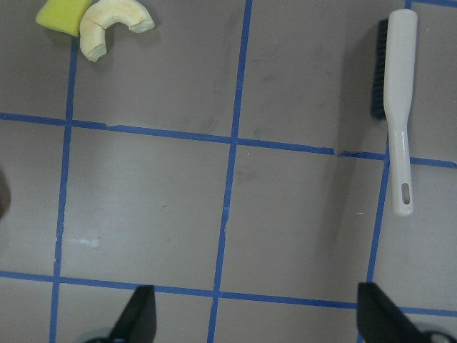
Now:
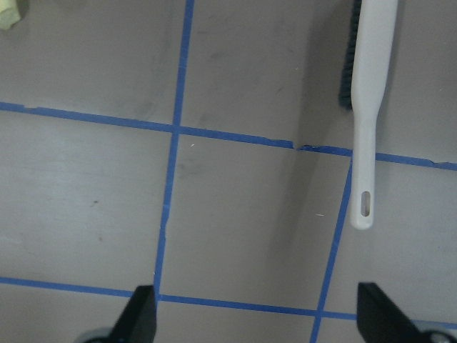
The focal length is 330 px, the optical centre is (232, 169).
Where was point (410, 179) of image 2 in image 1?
[436, 178]
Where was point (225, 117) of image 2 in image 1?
[275, 129]
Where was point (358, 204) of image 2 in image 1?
[400, 194]
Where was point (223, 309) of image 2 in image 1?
[276, 304]
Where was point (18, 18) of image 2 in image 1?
[105, 52]
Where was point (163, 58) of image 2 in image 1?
[224, 82]
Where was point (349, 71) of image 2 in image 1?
[378, 88]
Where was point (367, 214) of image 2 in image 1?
[408, 202]
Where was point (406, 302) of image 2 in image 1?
[443, 293]
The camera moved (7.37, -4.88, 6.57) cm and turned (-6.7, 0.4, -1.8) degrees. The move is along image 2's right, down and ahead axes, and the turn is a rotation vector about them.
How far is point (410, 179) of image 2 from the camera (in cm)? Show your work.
Same point in image 1: (436, 178)
Lens distortion: small
Without the rotation = (436, 178) rotated by (6.7, -0.4, 1.8) degrees = (434, 146)
Disparity in y = 146 - 179 = -33 px
Pixels from centre = 146 - 169 = -23 px
Depth = (focal length * move down - pixels from centre * move ahead) / disparity = (330 * (-4.88) - (-23) * 6.57) / (-33) = (-1610.4 - (-151.11)) / (-33) = -1459.29 / (-33) = 44.2 cm
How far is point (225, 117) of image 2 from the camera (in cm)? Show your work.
Same point in image 1: (275, 129)
Lens distortion: small
Without the rotation = (275, 129) rotated by (6.7, -0.4, 1.8) degrees = (275, 91)
Disparity in x = 275 - 225 = 50 px
Pixels from centre = 275 - 232 = 43 px
Depth = (focal length * move right - pixels from centre * move ahead) / disparity = (330 * 7.37 - 43 * 6.57) / 50 = (2432.1 - 282.51) / 50 = 2149.59 / 50 = 43.0 cm
